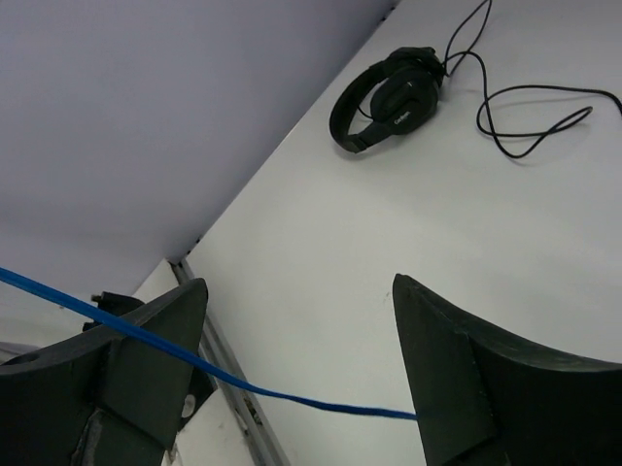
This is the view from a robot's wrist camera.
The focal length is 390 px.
Operator: So how far away from us is pixel 215,288 in this picture?
a. 104.3 inches b. 50.4 inches c. 24.3 inches d. 215.9 inches
Robot: c
Operator: So how far away from us is pixel 270,86 in this picture?
a. 29.8 inches b. 48.7 inches c. 79.7 inches d. 18.2 inches
Robot: a
Operator: So how far away from us is pixel 513,254 in this picture?
a. 13.4 inches b. 23.7 inches
Robot: a
Operator: So how far away from us is pixel 543,226 in this picture?
a. 37.3 inches b. 22.2 inches c. 13.3 inches
Robot: c
Operator: So how far away from us is pixel 518,33 in this picture?
a. 167.5 inches b. 19.2 inches c. 39.5 inches d. 81.3 inches
Robot: b
